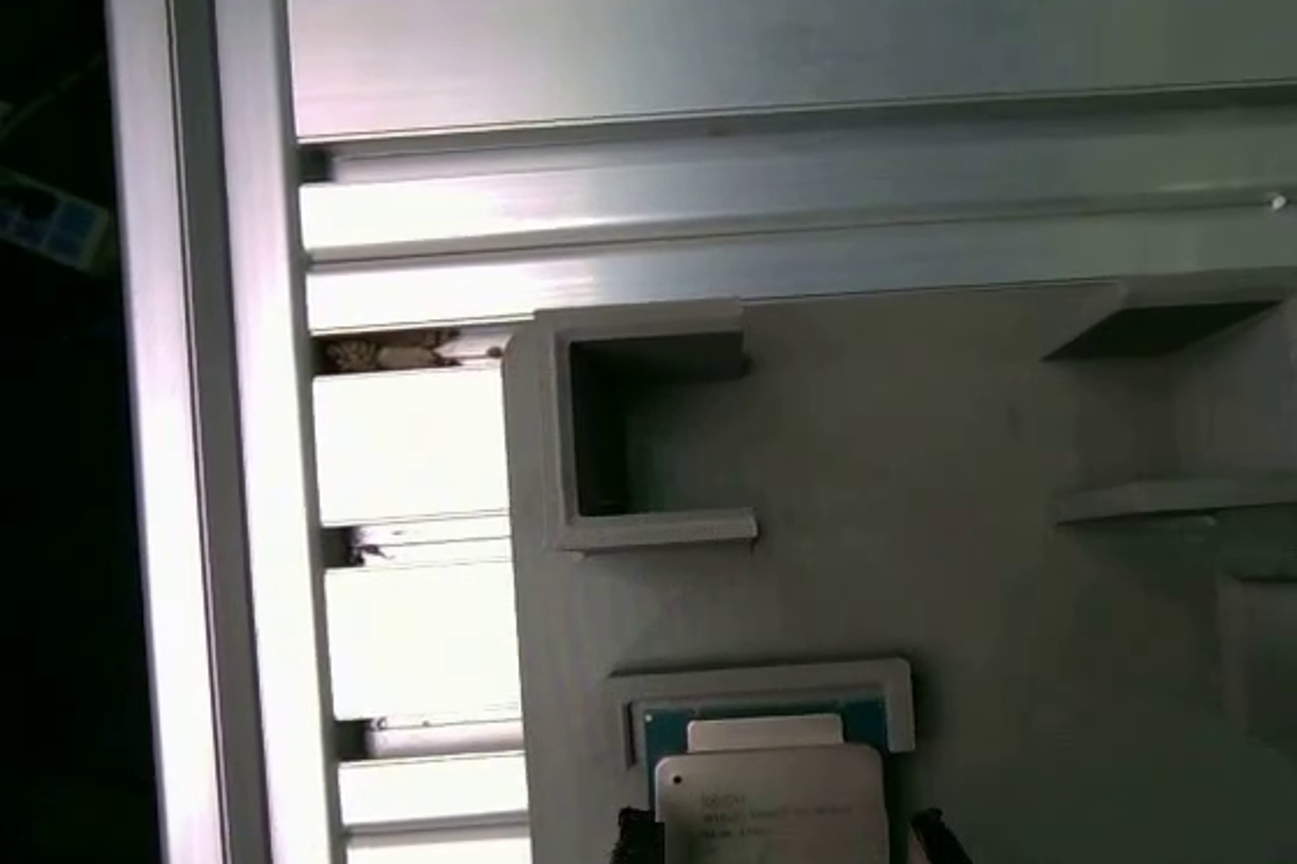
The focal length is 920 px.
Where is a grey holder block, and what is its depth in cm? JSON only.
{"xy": [1200, 374], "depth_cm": 17.4}
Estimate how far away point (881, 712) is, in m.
0.17
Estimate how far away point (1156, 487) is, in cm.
14.5
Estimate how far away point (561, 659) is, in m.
0.18
